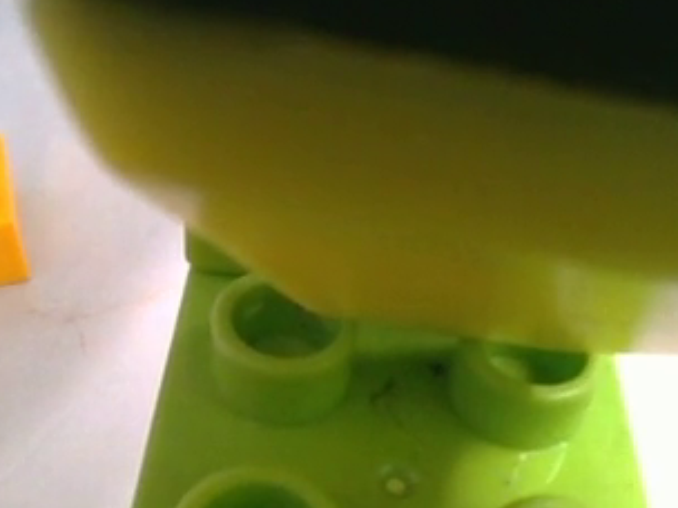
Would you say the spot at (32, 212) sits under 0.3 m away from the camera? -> Yes.
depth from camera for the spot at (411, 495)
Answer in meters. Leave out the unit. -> 0.090
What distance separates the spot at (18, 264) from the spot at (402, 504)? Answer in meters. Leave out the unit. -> 0.135
